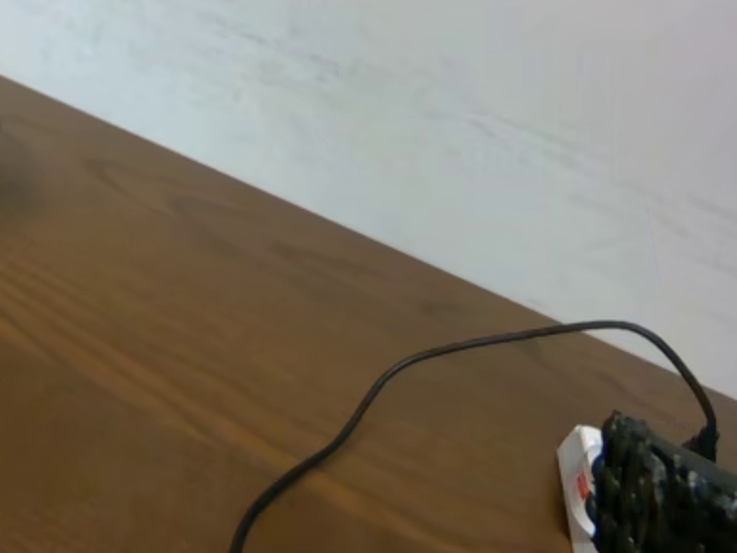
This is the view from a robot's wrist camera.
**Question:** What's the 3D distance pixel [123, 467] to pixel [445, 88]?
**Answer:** ~16.8 inches

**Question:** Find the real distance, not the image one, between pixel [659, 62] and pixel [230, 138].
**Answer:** It comes to 15.0 inches.

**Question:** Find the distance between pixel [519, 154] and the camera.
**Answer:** The depth is 22.8 inches.

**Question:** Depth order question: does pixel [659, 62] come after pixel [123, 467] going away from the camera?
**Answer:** Yes

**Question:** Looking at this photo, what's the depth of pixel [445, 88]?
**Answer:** 22.4 inches, roughly.

